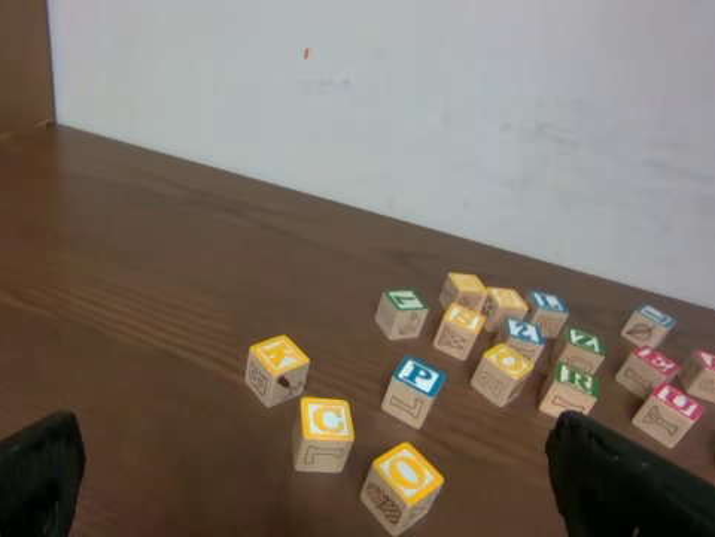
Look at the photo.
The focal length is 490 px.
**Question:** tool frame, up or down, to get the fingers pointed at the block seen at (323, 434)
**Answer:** down

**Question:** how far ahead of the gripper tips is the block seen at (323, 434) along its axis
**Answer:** 5.1 inches

